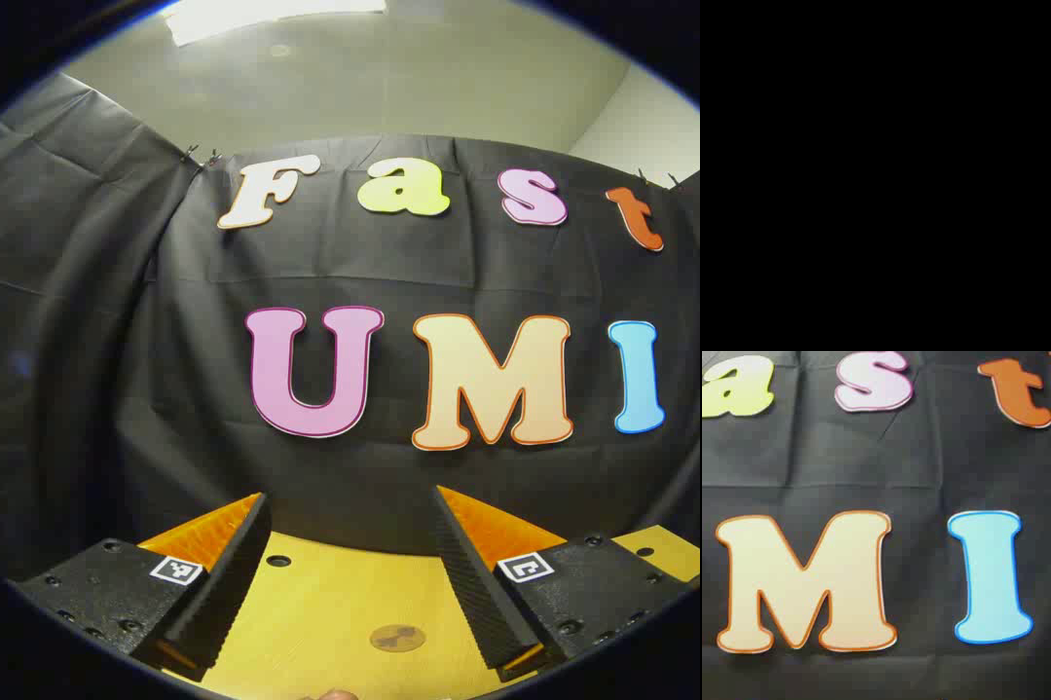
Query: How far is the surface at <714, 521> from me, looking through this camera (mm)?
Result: 629 mm
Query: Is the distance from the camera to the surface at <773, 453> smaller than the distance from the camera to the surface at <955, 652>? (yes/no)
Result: no
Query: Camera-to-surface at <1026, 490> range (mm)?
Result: 721 mm
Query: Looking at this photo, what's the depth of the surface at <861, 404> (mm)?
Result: 782 mm
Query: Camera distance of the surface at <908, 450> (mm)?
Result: 741 mm
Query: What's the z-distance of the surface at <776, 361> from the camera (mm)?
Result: 757 mm
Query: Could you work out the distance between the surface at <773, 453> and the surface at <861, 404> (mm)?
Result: 259 mm
